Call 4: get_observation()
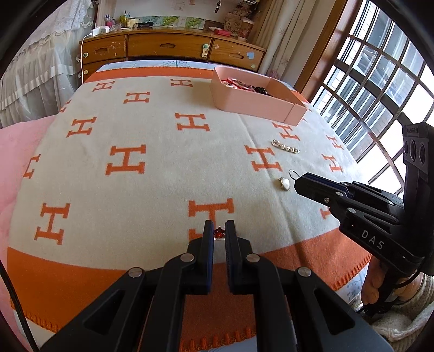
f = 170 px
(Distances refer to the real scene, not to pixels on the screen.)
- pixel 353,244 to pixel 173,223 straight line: 9.9 inches
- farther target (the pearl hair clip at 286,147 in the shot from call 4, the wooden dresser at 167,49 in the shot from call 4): the wooden dresser
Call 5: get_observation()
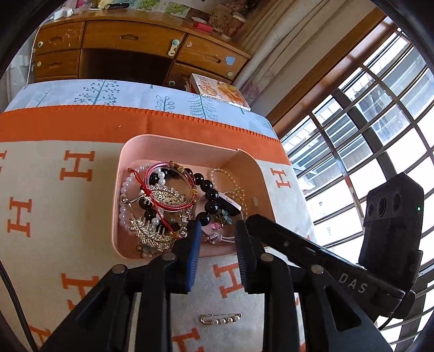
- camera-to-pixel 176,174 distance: 7.8 inches
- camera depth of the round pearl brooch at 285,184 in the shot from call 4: 7.6 inches
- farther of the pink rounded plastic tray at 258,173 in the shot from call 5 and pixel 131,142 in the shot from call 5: the pink rounded plastic tray at 258,173 in the shot from call 5
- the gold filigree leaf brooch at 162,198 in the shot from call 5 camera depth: 6.6 inches
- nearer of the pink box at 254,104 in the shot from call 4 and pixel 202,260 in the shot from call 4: pixel 202,260 in the shot from call 4
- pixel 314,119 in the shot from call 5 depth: 25.1 inches
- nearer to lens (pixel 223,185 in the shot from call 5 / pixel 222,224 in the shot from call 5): pixel 222,224 in the shot from call 5
